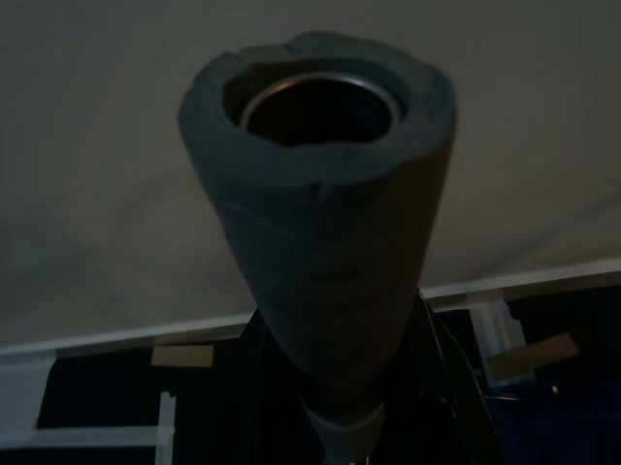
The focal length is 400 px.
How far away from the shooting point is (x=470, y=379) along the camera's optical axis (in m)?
0.07

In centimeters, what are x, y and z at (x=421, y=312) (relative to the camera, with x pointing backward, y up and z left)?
(-7.3, -1.5, -2.0)

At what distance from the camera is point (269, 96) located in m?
0.06

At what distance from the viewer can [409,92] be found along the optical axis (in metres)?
0.06

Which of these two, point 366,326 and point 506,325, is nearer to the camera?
point 366,326

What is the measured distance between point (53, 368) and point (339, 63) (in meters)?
0.91

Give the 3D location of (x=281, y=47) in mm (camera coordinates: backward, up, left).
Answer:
(-63, 29, 5)

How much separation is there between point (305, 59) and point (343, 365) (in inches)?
1.90

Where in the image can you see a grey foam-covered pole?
[320,232]

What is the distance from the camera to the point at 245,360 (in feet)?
0.22

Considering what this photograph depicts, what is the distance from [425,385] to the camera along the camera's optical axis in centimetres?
6.2

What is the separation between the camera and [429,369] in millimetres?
65

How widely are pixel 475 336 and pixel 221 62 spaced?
2.364ft

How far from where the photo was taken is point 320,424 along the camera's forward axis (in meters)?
0.08

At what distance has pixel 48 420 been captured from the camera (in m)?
0.73
